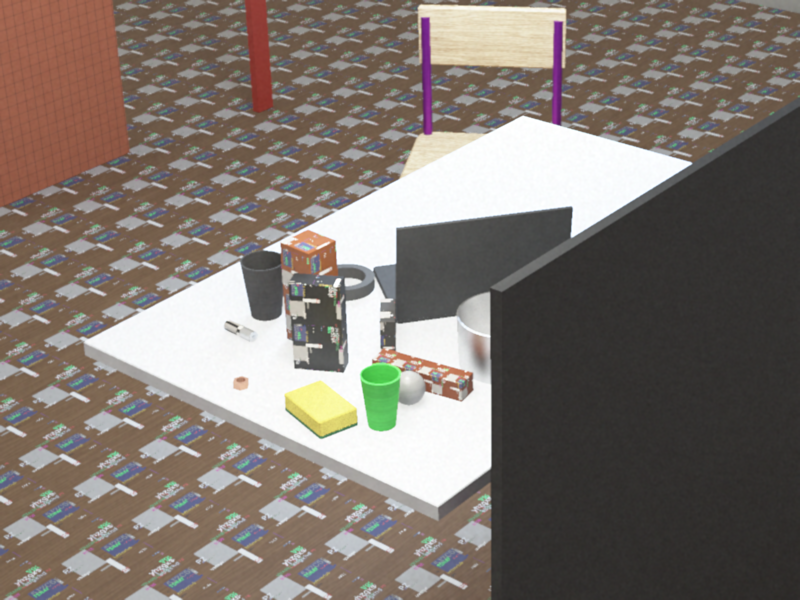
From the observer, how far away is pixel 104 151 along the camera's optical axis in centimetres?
588.2

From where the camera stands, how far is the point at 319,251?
283.7cm

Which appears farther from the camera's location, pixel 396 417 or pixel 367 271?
pixel 367 271

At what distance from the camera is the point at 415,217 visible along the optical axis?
337.9cm

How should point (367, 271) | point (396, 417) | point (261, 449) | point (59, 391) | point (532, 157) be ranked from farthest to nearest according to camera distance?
point (59, 391) → point (261, 449) → point (532, 157) → point (367, 271) → point (396, 417)

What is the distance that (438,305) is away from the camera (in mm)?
2980

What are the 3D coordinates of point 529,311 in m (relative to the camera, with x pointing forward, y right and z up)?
(2.281, 0.180, -0.016)

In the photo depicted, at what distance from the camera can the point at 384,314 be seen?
2.88 meters

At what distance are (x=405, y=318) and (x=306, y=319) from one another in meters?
0.24

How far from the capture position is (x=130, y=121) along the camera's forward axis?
625.0 cm

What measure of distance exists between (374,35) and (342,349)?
14.387ft

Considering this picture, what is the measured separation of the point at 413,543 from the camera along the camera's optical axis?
3872 mm

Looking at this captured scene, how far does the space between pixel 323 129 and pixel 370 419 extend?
11.686 feet

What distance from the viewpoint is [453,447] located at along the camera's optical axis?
2627 millimetres

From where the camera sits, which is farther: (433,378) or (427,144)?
(427,144)

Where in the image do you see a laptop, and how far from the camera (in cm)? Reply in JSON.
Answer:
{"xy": [465, 258], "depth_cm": 293.3}

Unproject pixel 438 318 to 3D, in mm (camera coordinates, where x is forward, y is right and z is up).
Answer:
(2997, 70, -34)

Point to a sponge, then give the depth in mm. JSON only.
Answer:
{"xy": [321, 409], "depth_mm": 2674}

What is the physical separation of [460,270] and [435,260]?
0.06 m
